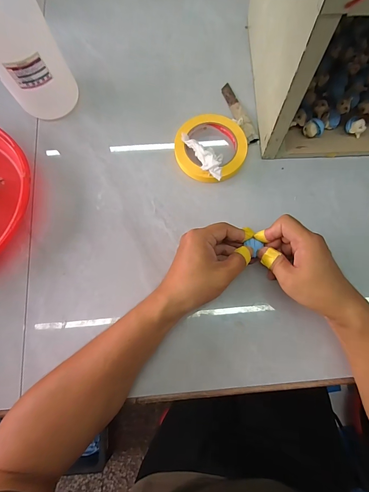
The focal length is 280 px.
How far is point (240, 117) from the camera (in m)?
0.452
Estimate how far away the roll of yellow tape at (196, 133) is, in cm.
43.5
